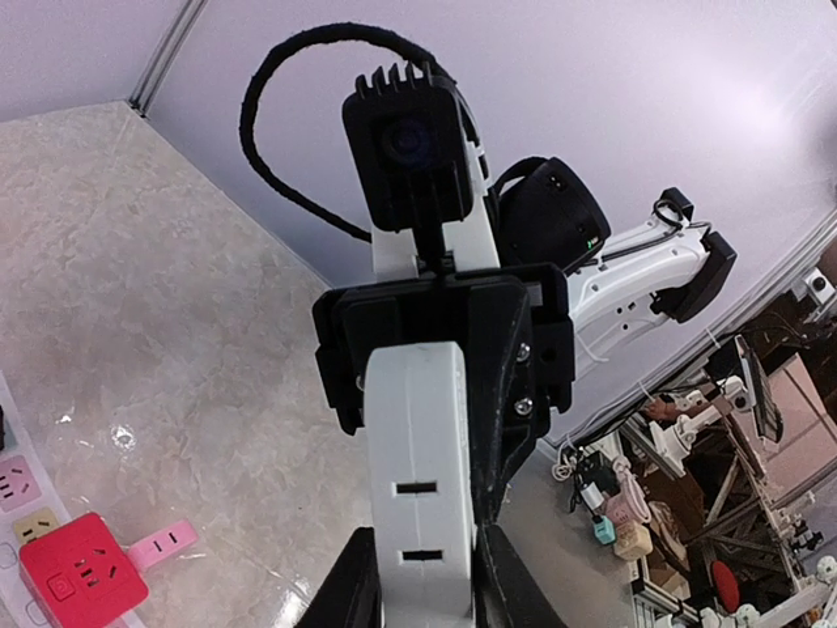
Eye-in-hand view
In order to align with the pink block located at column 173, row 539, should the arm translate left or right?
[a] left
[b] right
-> [a] left
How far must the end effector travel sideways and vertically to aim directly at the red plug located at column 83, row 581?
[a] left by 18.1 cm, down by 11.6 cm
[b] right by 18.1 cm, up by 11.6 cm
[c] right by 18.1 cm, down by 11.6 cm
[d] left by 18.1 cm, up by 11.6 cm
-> [a] left by 18.1 cm, down by 11.6 cm
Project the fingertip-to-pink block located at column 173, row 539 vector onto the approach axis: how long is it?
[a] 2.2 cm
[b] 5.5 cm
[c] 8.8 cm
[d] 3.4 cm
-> [c] 8.8 cm
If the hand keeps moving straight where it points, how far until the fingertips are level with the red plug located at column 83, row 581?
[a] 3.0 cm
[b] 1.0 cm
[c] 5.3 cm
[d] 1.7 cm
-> [a] 3.0 cm
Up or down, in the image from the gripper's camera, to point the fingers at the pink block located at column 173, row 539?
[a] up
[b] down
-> [b] down
